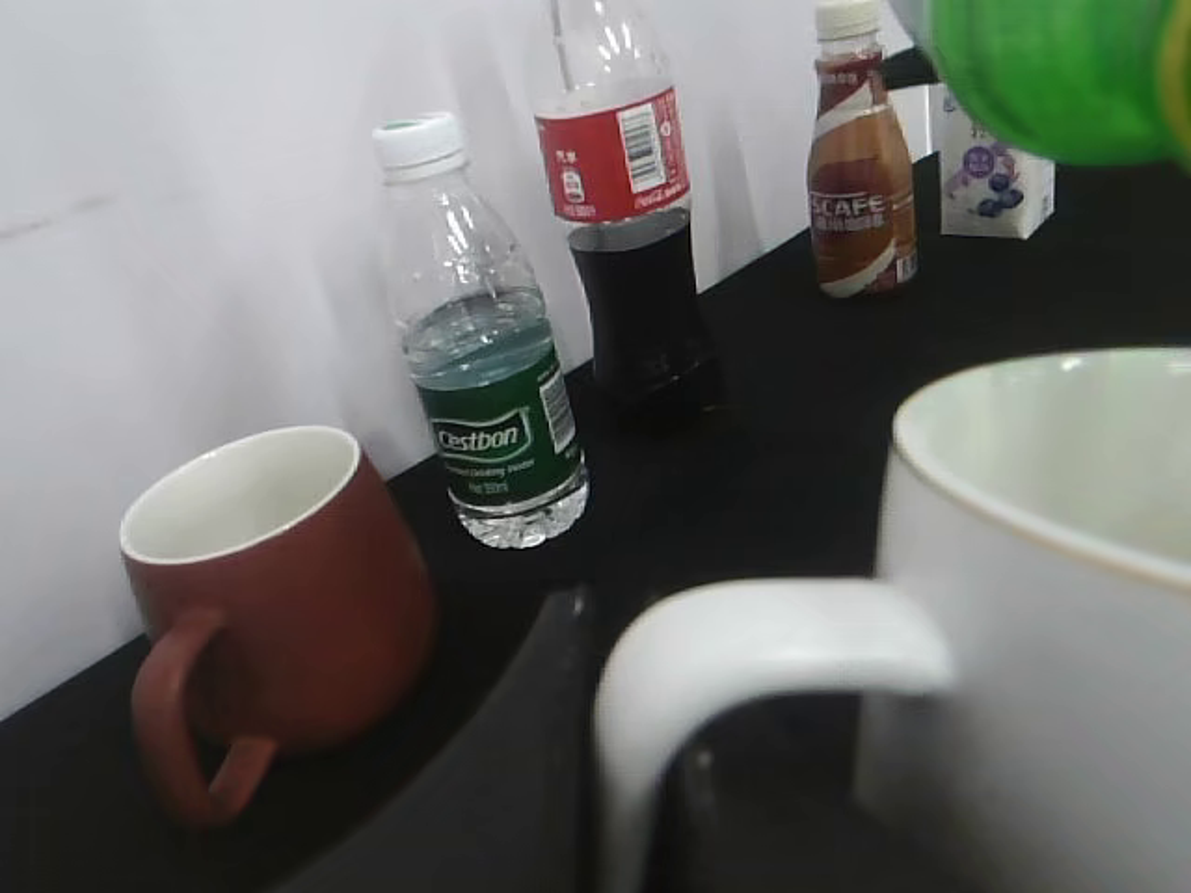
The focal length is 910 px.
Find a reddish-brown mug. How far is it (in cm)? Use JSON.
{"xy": [270, 594], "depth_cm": 24.8}
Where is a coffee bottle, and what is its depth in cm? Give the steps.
Pixel: (858, 157)
Edge pixels: (810, 150), (907, 144)
Size in the image = √((907 − 810)² + (150 − 144)²) = 97 px
Physical size ≈ 4.7 cm
Depth = focal length × physical size / size in the image = 910 × 4.7 / 97 = 44.1 cm
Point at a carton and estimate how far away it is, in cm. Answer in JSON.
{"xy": [996, 175], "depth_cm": 50.2}
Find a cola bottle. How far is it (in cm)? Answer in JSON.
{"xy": [624, 207], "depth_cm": 35.4}
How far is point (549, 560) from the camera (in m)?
0.34
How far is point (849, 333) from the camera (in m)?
0.45
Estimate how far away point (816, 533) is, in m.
0.32
